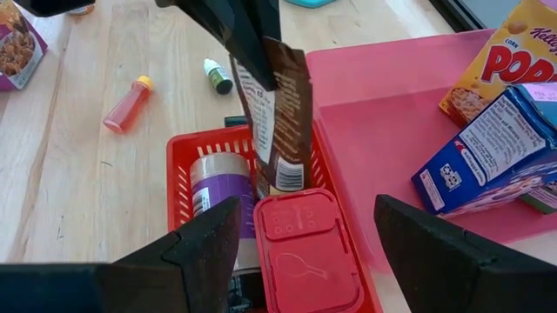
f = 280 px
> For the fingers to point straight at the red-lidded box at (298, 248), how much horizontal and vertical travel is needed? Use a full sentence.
Before approaching the red-lidded box at (298, 248), the arm must first move 0.0 inches to the left and 1.5 inches down.
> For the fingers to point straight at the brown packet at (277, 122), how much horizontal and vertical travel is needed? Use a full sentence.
Before approaching the brown packet at (277, 122), the arm must first move 0.5 inches to the left and 0.8 inches up.
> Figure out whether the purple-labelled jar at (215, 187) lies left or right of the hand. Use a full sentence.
Horizontally, the purple-labelled jar at (215, 187) is offset from the gripper to the left.
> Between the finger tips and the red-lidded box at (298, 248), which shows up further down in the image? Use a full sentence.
In the image, the red-lidded box at (298, 248) appears further down.
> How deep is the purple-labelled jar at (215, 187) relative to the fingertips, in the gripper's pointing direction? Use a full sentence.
In the gripper's forward direction, the gap from the tips to the purple-labelled jar at (215, 187) measures 3.3 inches.
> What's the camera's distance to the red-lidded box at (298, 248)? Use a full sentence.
The estimated depth of the red-lidded box at (298, 248) from the camera is 5.6 inches.
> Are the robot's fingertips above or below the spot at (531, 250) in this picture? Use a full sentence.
In the picture, the robot's fingertips are above the spot at (531, 250).
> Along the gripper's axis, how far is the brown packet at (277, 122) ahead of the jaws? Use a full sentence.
Moving straight along its axis, the tool tip reaches the level of the brown packet at (277, 122) after 2.4 inches.
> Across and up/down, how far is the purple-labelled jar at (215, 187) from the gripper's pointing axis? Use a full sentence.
The sideways and vertical offset from the gripper's axis to the purple-labelled jar at (215, 187) is 2.2 inches to the left and 1.3 inches down.
